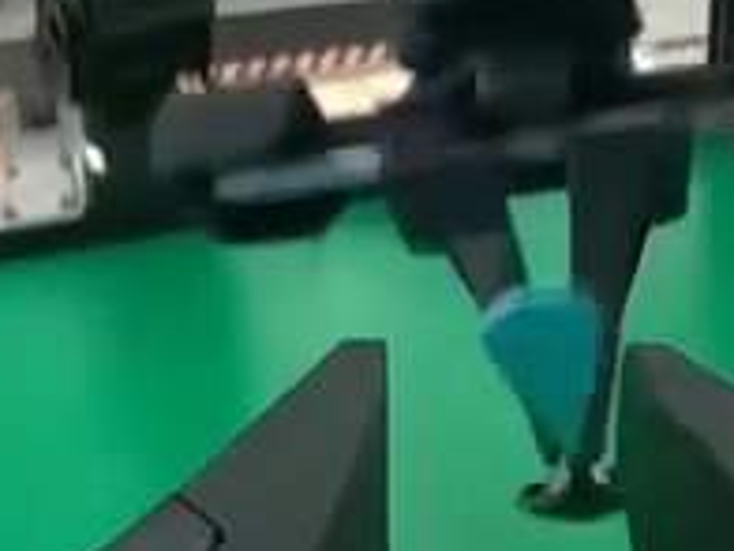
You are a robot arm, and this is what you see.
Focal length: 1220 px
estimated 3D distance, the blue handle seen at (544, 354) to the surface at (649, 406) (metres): 0.192
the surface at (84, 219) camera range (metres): 0.663
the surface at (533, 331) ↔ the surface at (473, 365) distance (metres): 0.259
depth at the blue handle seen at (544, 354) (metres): 0.285
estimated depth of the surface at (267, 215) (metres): 0.349
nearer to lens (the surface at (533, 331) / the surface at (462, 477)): surface at (533, 331)
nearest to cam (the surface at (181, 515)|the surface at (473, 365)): surface at (181, 515)
